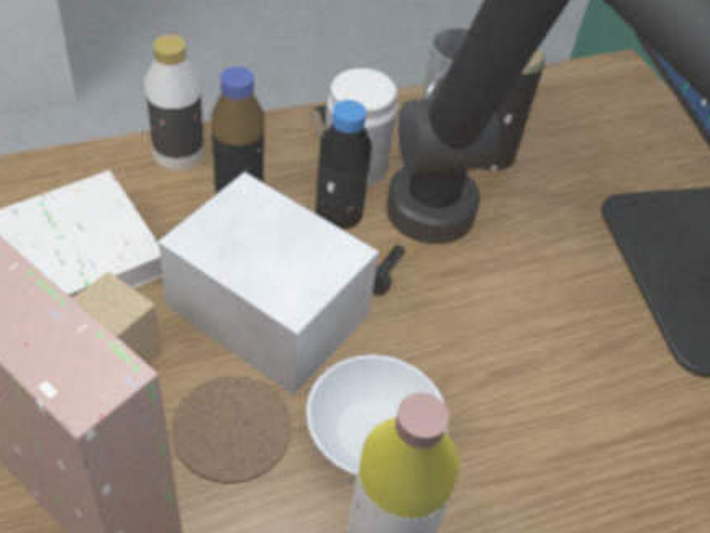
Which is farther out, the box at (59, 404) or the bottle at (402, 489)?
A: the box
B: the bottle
B
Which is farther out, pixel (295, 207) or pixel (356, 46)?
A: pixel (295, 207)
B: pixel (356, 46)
B
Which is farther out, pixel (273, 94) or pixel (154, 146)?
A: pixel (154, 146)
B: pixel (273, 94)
B
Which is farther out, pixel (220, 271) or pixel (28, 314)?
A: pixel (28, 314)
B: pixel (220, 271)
B
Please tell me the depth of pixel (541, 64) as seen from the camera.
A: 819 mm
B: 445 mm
A
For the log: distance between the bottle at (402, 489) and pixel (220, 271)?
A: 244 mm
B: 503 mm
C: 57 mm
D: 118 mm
A
